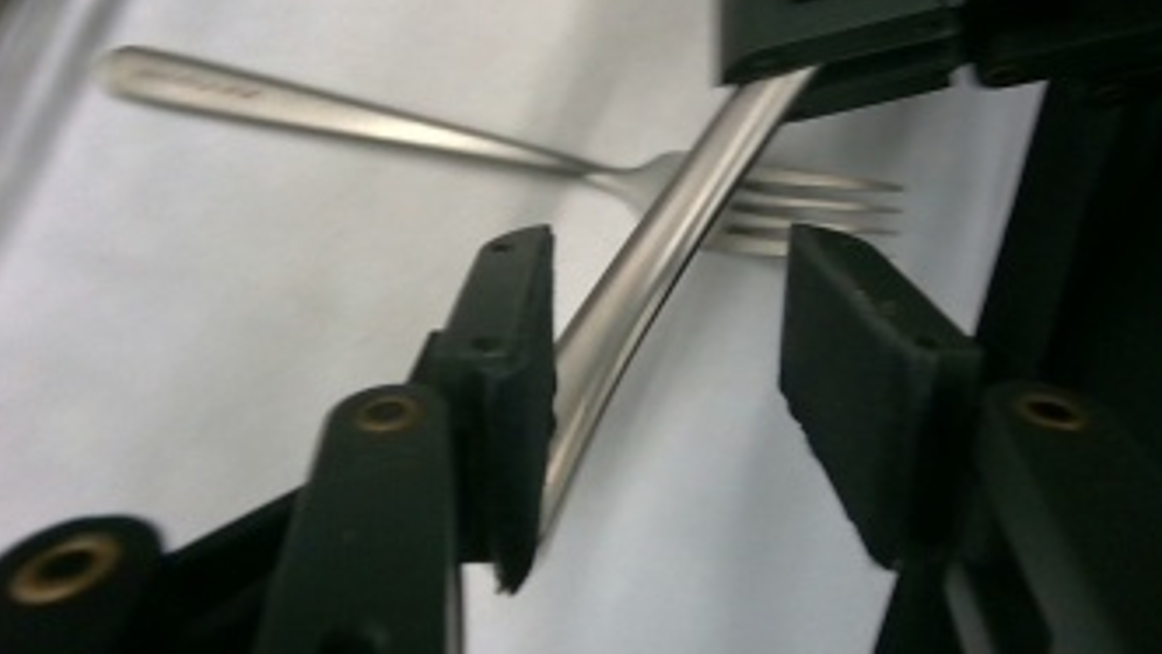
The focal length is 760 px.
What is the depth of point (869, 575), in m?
0.187
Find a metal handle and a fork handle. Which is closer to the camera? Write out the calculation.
Metal handle: pixel (596, 347), depth ≈ 12.6 cm
Fork handle: pixel (162, 78), depth ≈ 18.4 cm
Depths: 12.6 < 18.4
Closer to the camera: metal handle
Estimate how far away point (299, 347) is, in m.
0.181
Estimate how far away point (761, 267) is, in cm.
19.4
